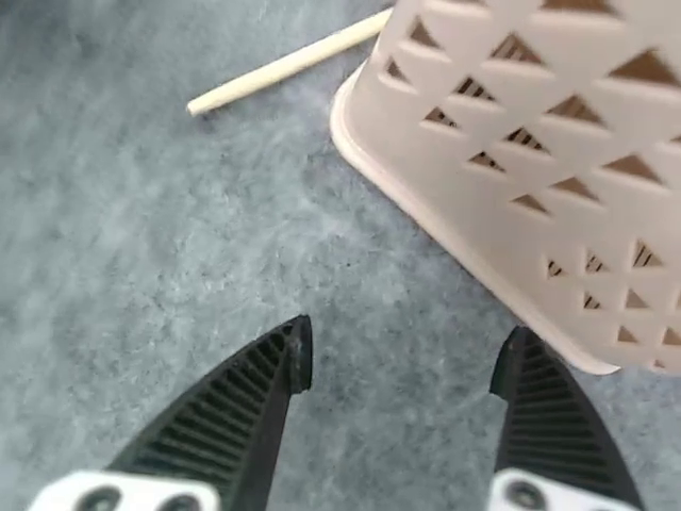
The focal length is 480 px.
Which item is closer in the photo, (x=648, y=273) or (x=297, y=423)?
(x=648, y=273)

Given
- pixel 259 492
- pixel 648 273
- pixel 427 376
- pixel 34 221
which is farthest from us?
pixel 427 376

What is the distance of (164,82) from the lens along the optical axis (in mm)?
152

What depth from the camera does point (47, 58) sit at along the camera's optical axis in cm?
14.5

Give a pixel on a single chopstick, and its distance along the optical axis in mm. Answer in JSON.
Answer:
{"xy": [287, 66], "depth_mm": 160}

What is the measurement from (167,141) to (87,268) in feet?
0.15

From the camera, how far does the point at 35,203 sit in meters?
0.14

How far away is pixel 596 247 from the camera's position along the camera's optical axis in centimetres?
12.4

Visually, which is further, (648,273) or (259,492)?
(648,273)

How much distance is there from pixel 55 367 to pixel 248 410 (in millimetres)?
72

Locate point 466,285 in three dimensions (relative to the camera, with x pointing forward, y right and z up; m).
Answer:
(0.169, 0.041, -0.010)

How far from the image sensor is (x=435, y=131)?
130 millimetres

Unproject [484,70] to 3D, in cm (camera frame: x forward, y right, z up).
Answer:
(10.3, 2.9, 3.9)

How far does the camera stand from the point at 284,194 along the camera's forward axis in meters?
0.16

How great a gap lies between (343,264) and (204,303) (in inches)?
1.78

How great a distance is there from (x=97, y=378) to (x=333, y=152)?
0.10 meters

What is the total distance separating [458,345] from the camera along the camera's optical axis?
0.17 m

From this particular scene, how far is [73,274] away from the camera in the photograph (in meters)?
0.14
